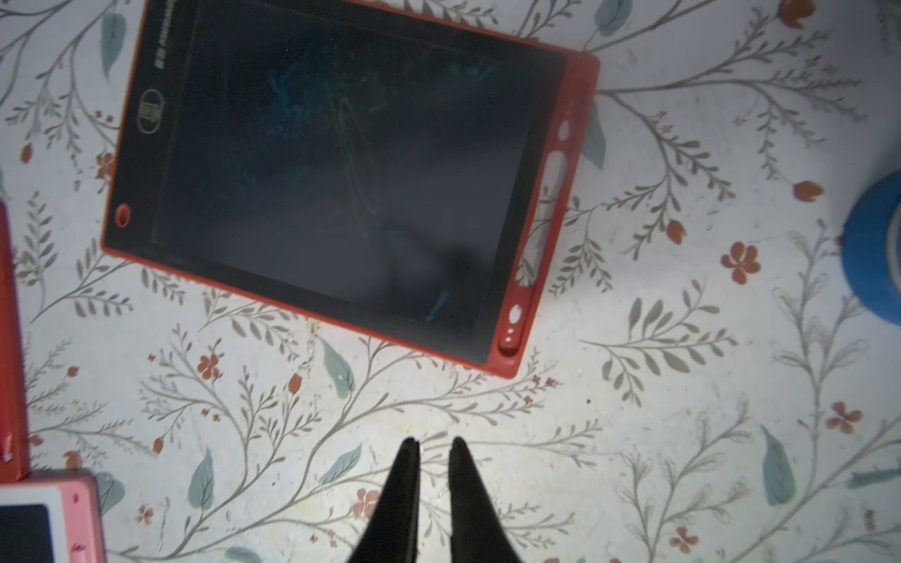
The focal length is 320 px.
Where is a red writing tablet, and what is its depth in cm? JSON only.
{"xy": [336, 180], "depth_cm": 15.3}
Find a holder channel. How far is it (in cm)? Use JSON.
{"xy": [548, 195], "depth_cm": 14.9}
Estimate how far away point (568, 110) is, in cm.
14.5
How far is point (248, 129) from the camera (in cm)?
15.6
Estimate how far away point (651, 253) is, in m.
0.146
